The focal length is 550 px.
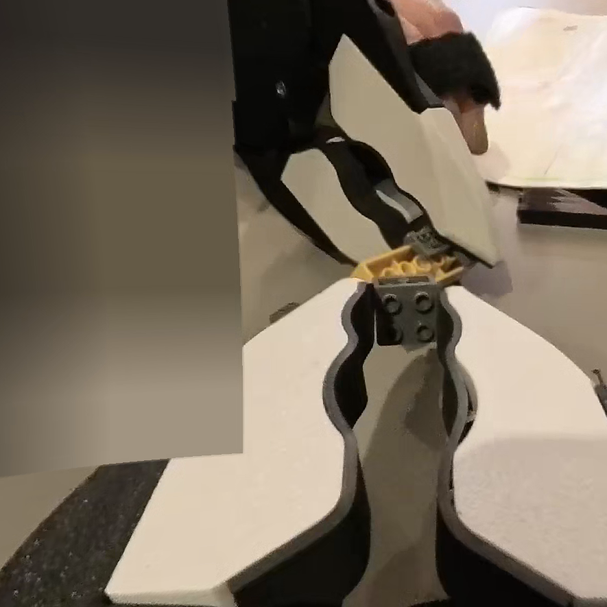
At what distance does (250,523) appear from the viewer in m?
0.072

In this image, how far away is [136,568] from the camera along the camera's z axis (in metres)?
0.068

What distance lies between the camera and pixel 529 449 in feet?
0.248

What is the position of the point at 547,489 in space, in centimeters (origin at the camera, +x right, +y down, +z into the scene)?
(3.3, 2.6, 6.9)

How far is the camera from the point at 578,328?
0.190m

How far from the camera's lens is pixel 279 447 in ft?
0.271

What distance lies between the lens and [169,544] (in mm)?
71

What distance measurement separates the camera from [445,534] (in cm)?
6.9

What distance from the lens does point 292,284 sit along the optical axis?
0.241 m

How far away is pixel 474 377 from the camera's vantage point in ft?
0.300
